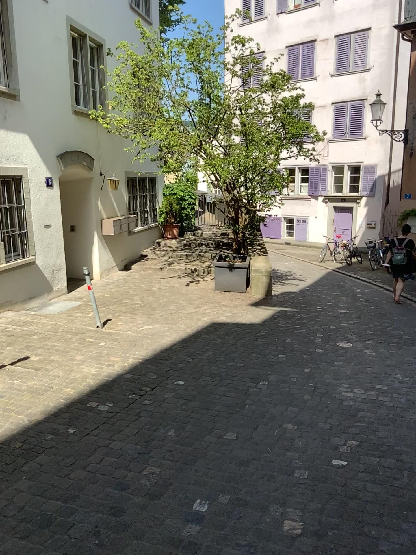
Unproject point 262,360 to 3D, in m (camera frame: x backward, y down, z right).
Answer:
(-4.95, 0.90, 0.57)

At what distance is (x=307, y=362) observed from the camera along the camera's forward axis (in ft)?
16.0

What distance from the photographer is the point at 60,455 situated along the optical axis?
2.94 meters

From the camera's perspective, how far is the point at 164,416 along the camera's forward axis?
354 cm

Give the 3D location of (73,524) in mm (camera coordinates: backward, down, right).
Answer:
(-2271, 1224, -665)

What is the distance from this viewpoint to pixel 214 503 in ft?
8.05

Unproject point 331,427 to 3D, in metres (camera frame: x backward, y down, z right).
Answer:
(-3.37, 1.10, 0.90)

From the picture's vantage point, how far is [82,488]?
2592mm

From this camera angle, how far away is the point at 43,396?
389 centimetres

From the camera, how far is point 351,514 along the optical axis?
2.37m

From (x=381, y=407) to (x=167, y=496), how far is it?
6.64 ft

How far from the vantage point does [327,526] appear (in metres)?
2.27

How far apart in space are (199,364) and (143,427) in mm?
1521

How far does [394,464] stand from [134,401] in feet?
6.64

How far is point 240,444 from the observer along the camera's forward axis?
3.09 meters
